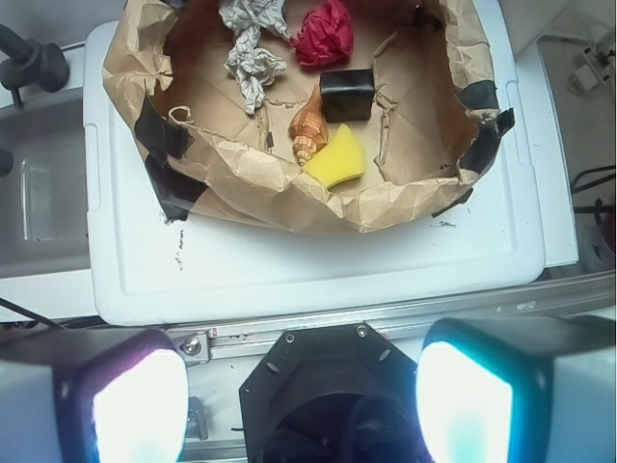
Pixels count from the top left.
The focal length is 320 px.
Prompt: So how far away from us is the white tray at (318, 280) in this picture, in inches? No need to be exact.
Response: 11

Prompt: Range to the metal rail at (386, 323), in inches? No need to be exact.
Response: 11

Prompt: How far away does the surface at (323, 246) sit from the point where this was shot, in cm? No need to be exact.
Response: 28

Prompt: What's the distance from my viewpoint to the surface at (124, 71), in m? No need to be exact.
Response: 0.20

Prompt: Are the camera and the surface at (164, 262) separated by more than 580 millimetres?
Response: no

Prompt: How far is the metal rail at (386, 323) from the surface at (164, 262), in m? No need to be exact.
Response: 0.21

